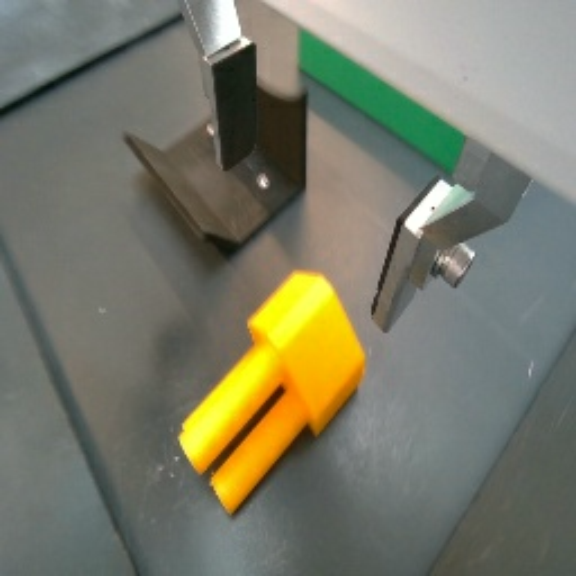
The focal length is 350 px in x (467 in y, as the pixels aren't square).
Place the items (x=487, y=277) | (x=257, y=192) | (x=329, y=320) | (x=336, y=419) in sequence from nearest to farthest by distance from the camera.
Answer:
(x=329, y=320) < (x=336, y=419) < (x=487, y=277) < (x=257, y=192)

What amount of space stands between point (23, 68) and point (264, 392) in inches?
15.85

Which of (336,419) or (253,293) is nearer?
(336,419)

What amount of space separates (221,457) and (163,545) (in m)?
0.047

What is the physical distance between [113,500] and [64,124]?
1.007ft

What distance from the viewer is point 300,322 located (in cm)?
18.8

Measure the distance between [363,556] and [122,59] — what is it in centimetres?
46.0

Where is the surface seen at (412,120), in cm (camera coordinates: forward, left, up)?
(32.2, -12.1, 11.7)

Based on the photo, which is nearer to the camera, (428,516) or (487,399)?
(428,516)

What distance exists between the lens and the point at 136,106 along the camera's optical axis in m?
0.379

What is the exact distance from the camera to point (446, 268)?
0.364ft

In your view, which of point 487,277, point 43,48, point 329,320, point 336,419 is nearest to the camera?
point 329,320

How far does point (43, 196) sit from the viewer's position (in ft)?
1.062

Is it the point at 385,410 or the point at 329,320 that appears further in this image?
the point at 385,410

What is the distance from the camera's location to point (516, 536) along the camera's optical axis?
0.556 feet

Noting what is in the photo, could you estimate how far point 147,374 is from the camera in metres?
0.244

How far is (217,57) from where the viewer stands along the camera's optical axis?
148 millimetres

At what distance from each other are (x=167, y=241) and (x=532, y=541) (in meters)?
0.277

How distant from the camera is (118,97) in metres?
0.388

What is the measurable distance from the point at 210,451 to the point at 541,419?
0.630 feet

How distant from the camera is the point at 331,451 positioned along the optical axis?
0.217 m

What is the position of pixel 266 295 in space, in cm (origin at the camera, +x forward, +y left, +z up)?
(26.9, 1.1, -0.3)

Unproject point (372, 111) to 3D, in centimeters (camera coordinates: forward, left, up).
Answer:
(35.1, -9.1, 13.4)
